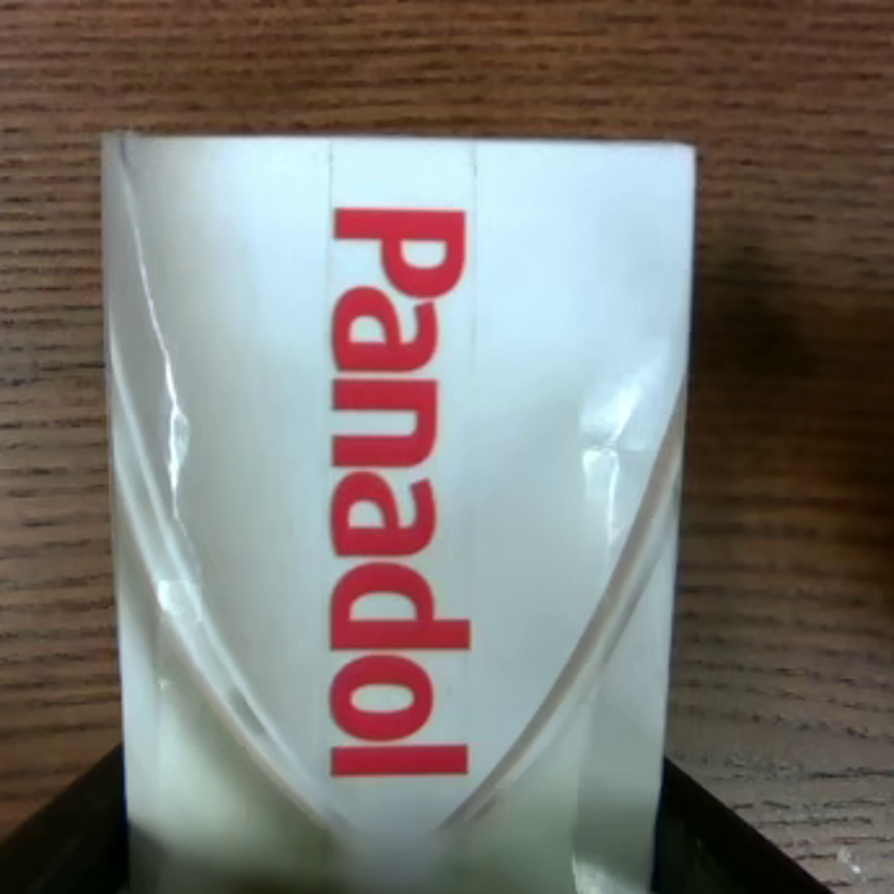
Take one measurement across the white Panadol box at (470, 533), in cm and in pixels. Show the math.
Actual span ≈ 4.7 cm
Opposite edges: (117, 533), (675, 533)
Span in pixels = 675 - 117 = 558 px
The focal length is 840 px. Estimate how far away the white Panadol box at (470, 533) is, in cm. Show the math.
Distance from the camera = focal length · actual span / span in pixels = 840 · 4.7 / 558 = 7.1 cm
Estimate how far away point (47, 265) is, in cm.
9.7
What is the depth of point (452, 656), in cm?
7.0
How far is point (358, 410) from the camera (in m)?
0.068
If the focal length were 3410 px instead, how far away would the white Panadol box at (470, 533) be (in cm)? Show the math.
Distance from the camera = focal length · actual span / span in pixels = 3410 · 4.7 / 558 = 28.7 cm
